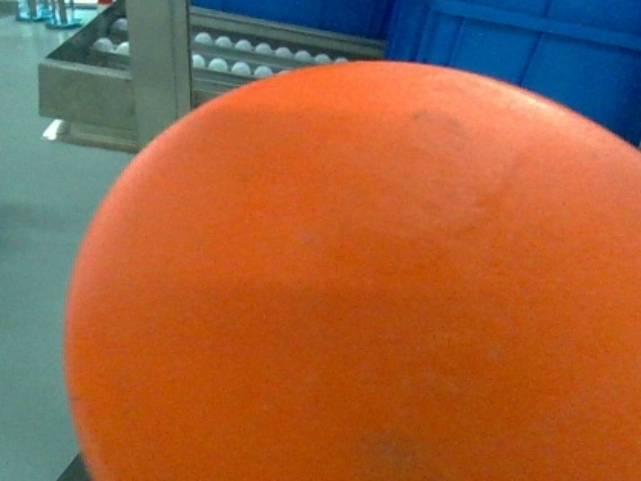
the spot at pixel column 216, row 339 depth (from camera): 2.4 in
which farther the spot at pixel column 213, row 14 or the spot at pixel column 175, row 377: the spot at pixel column 213, row 14
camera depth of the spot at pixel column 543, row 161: 3.0 in
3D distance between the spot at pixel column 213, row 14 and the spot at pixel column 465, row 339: 46.3 in
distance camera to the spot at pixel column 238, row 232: 2.7 in
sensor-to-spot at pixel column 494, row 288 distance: 2.6 in
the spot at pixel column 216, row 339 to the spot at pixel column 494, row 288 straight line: 1.2 in
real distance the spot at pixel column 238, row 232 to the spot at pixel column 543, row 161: 1.5 in
